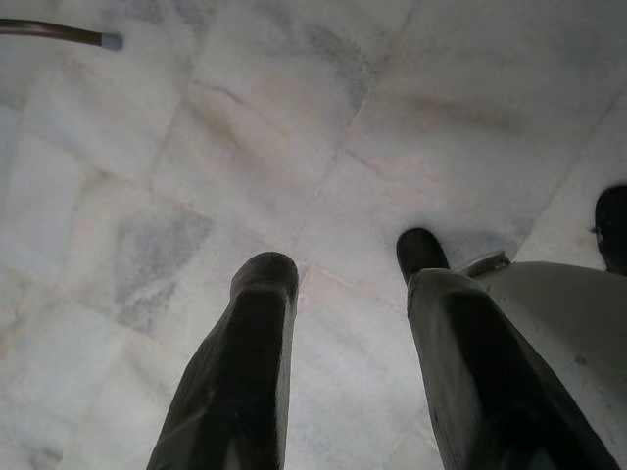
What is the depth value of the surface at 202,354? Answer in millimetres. I'd estimate 68mm.
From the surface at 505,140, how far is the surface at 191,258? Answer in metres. Around 0.562m, point to point.
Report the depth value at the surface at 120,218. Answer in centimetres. 73.7cm or so.
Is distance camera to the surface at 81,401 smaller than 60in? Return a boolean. true
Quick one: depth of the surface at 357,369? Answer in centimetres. 69.1cm from the camera.
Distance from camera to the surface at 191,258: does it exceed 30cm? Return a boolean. true
